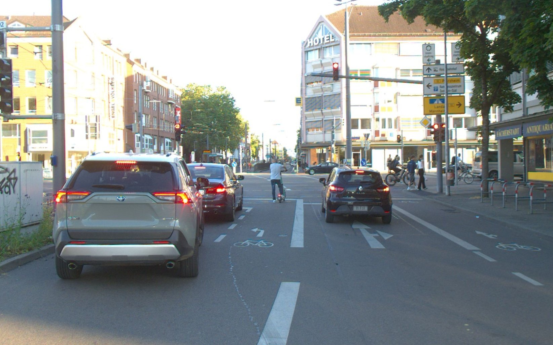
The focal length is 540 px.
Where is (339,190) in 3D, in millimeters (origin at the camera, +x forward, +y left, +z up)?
(13982, -1619, -455)

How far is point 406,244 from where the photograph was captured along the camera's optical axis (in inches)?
418

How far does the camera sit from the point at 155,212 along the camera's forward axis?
6.69m

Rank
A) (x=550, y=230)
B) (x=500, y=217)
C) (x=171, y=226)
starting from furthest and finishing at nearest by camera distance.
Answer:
(x=500, y=217), (x=550, y=230), (x=171, y=226)

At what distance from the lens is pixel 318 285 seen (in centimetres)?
723

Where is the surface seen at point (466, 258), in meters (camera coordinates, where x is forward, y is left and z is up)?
(9.25, -3.24, -1.39)

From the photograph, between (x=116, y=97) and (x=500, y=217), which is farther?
(x=116, y=97)

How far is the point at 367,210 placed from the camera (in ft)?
44.8

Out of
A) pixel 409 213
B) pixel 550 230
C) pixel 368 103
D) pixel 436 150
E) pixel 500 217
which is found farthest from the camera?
pixel 436 150

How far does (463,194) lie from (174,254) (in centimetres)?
2006

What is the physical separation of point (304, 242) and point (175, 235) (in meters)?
4.65

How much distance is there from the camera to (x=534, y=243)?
1083 centimetres

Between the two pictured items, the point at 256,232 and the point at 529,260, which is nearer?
the point at 529,260

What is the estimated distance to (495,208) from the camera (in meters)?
17.3

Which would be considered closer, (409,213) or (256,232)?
(256,232)

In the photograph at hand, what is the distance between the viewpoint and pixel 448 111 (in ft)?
85.0

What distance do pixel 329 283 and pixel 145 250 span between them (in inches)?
95.3

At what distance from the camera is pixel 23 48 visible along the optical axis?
68.7m

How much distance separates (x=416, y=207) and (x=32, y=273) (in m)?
14.1

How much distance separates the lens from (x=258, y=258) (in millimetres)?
9245

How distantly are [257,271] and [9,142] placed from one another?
6930 centimetres

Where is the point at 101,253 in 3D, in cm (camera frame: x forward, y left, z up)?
(653, 209, -92)

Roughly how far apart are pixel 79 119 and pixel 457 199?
195ft
